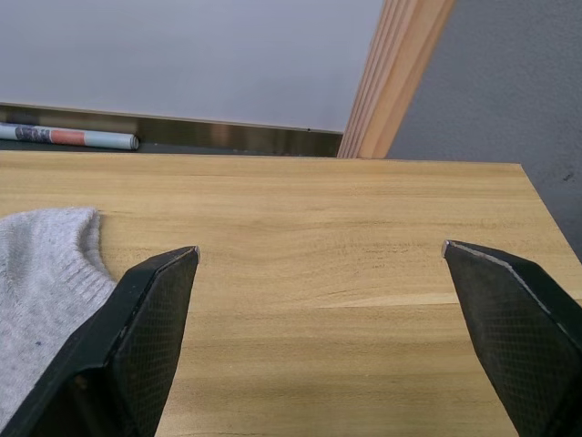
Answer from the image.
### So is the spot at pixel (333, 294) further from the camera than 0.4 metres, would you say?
no

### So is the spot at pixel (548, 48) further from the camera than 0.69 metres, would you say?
no

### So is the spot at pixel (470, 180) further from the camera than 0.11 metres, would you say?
yes

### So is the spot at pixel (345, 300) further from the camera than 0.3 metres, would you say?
no

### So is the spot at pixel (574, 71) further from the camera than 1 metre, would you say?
no

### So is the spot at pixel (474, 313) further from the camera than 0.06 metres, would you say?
yes

